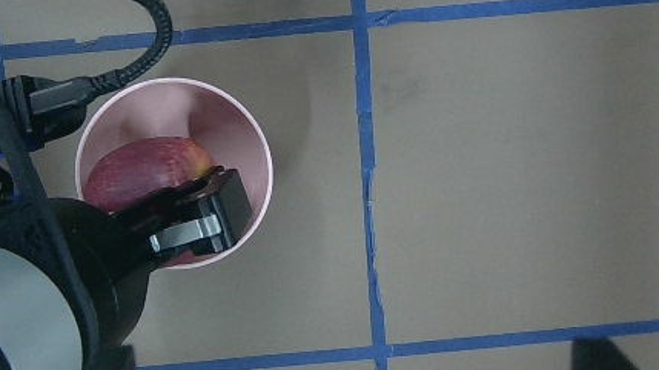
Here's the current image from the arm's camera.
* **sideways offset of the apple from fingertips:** 10.2 cm left
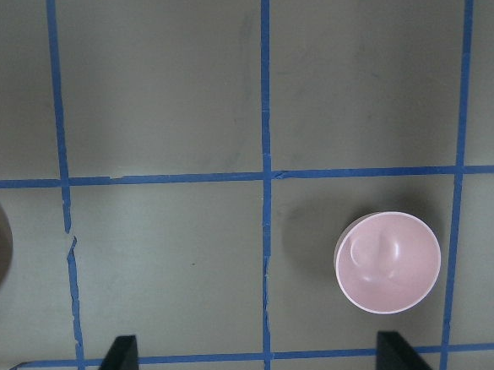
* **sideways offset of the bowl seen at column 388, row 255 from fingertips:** 18.8 cm right
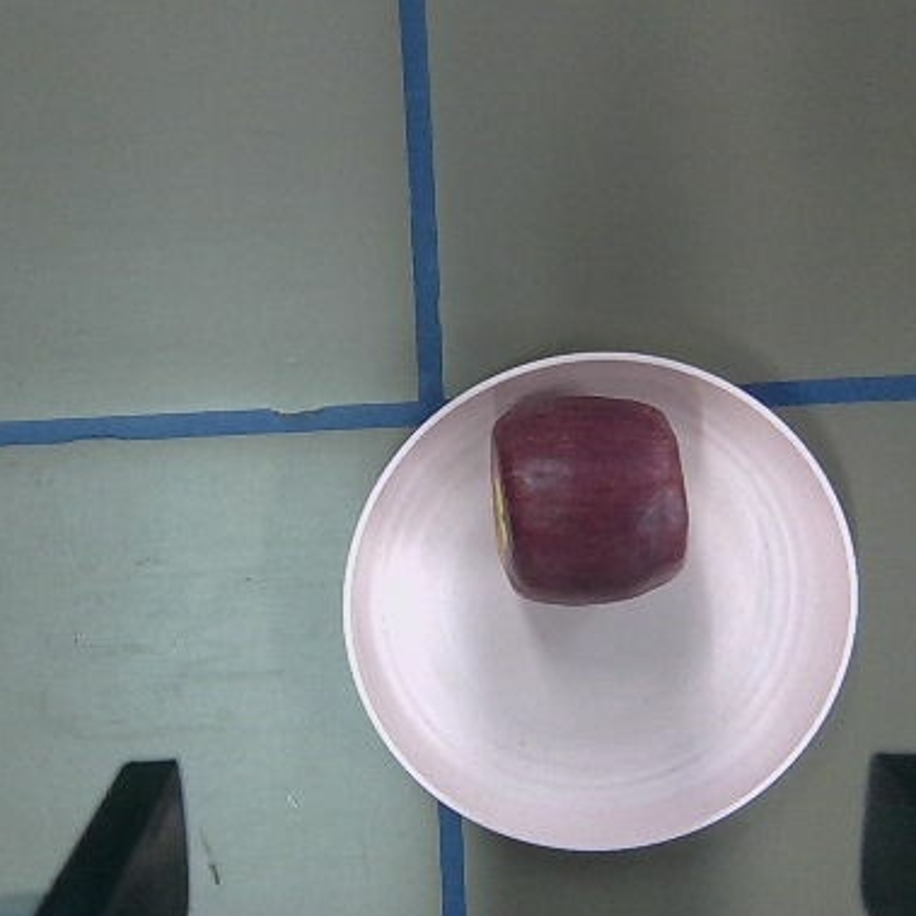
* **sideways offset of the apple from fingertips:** 3.2 cm right
